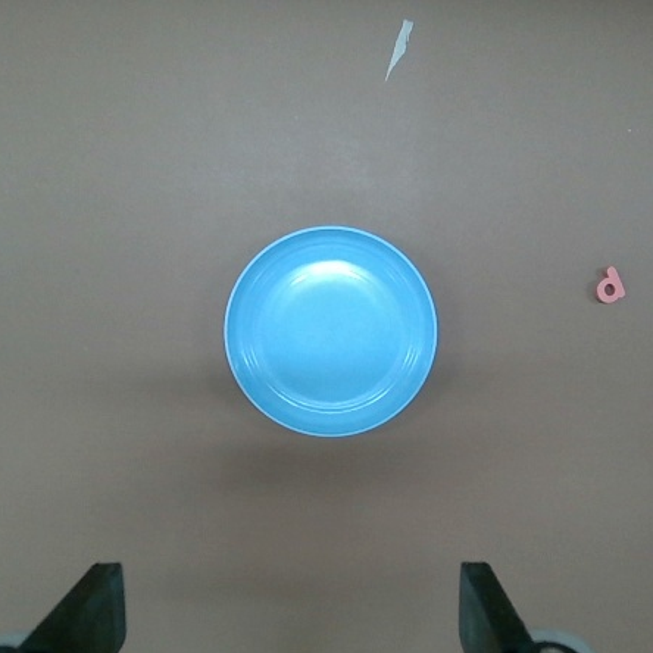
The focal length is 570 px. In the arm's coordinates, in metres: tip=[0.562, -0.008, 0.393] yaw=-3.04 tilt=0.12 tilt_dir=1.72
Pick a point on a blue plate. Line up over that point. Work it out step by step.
Blue plate: at (331, 334)
Going straight down, the gripper lands at: (316, 340)
Offset right in the image: about 0.014 m
Offset up in the image: about 0.006 m
Image right, in the arm's axes = (cos(yaw), sin(yaw)) = (cos(-3.04), sin(-3.04)) = (-0.995, -0.101)
Image up, in the arm's axes = (-sin(yaw), cos(yaw)) = (0.101, -0.995)
Move = offset right * image right + offset up * image up = 0.014 * (-0.995, -0.101) + 0.006 * (0.101, -0.995) = (-0.013, -0.007) m
New position = tip + move = (0.562, -0.008) + (-0.013, -0.007) = (0.549, -0.015) m
Distance to move = sqrt((-0.013)^2 + (-0.007)^2) = 0.015 m
Lined up before moving (within 0.02 m)? 0.015 < 0.02, so yes
